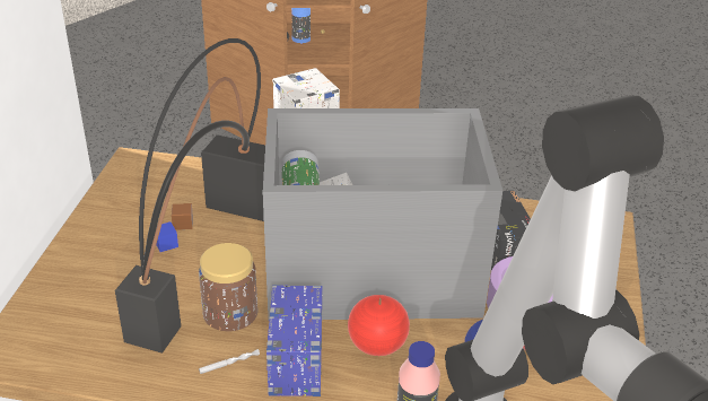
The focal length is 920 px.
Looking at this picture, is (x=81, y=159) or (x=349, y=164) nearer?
(x=349, y=164)

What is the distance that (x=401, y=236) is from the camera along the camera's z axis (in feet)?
3.886

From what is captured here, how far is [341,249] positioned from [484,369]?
0.272 metres

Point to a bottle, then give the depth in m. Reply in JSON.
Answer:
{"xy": [418, 391], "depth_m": 1.062}

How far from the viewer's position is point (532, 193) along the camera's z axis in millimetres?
2901

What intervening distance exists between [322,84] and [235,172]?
189 mm

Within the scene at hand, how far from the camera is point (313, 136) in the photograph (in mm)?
1307

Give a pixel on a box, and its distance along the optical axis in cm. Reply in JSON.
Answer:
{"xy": [295, 341], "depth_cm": 112.1}

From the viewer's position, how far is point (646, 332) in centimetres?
241.2

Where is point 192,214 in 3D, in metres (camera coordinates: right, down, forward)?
(-0.253, 0.021, 1.433)

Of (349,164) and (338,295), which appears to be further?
(349,164)

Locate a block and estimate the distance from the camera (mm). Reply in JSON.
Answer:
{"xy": [182, 216], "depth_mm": 1403}

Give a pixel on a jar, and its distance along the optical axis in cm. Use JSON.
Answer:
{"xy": [228, 287], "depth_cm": 119.2}

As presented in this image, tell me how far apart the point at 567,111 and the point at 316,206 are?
476mm

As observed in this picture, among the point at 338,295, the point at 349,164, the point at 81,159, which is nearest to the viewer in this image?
the point at 338,295

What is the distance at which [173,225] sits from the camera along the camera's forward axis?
1.411m

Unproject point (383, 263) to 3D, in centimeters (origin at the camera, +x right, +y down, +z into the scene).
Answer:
(3.9, 8.4, 121.1)

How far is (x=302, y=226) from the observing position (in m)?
1.167

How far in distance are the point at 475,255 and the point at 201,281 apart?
0.364 meters

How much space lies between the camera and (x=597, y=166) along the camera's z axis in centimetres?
71.8

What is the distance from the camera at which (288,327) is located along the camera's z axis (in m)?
1.141
